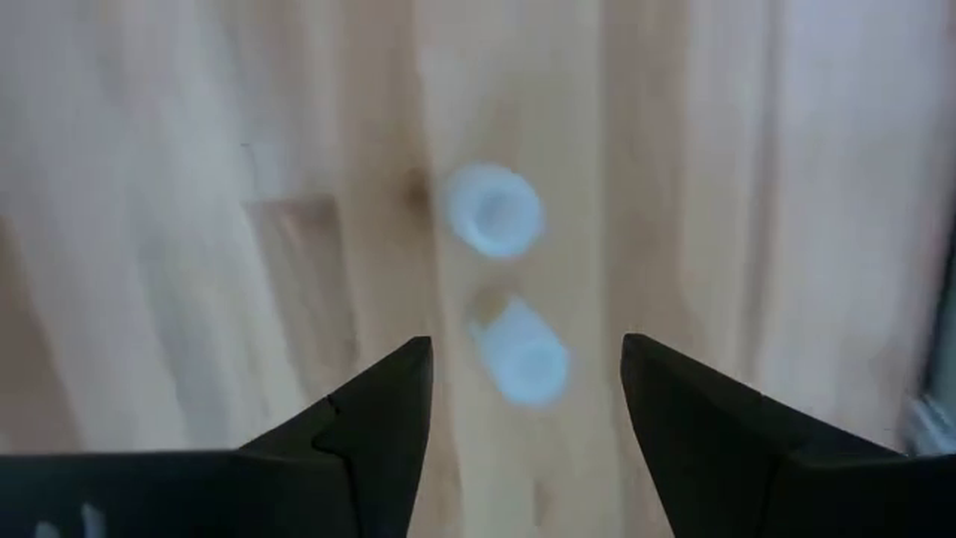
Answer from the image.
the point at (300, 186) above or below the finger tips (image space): above
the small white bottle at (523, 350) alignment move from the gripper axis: right: 1 centimetre and down: 4 centimetres
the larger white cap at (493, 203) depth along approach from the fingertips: 8 centimetres
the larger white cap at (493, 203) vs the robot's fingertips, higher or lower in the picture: higher
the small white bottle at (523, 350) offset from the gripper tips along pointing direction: 8 centimetres
